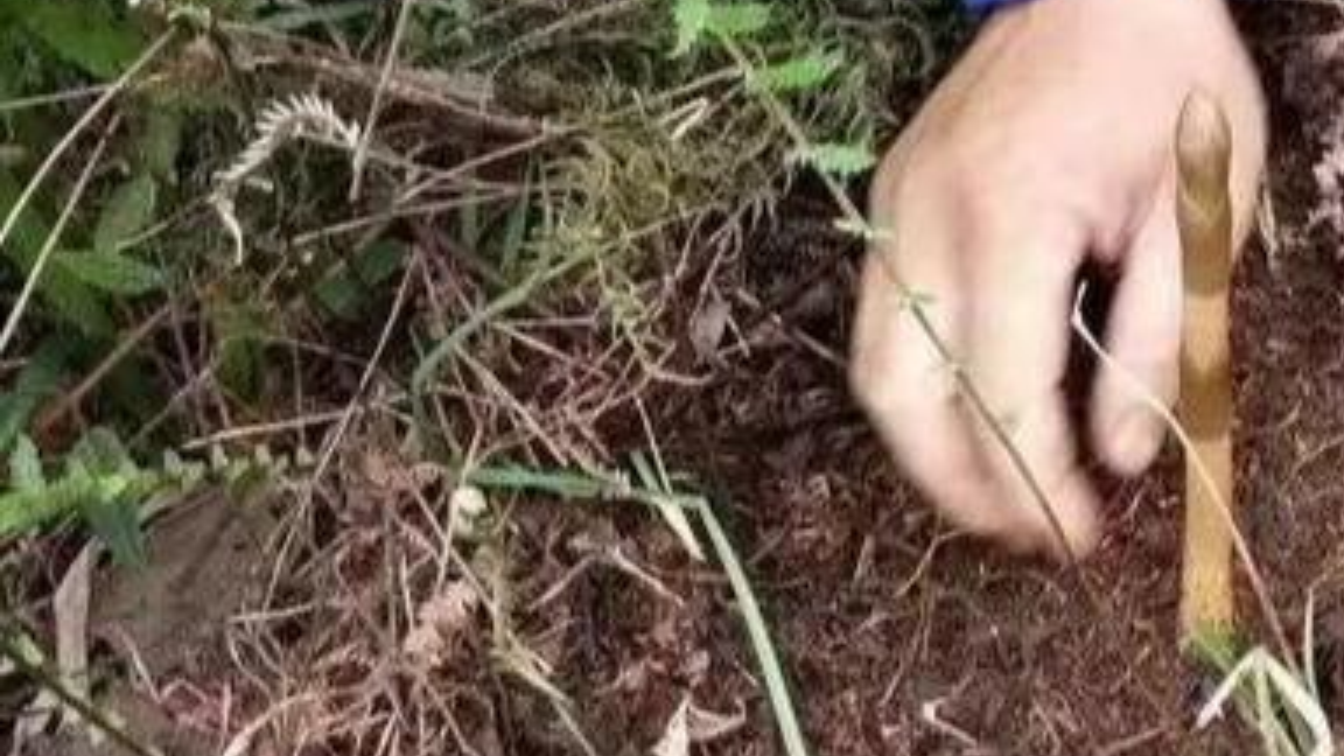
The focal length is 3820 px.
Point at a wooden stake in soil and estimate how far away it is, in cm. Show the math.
Position in the image: (1205, 376)
Endpoints: (1205, 96), (1212, 649)
Apparent span = sqrt((1212 - 1205)^2 + (649 - 96)^2) = 553 px
Actual span: about 13.8 cm
Distance from the camera = focal length * actual span / apparent span = 3820 * 13.8 / 553 = 95.3 cm
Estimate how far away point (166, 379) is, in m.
1.08
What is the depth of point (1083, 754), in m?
1.01
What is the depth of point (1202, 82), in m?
1.05
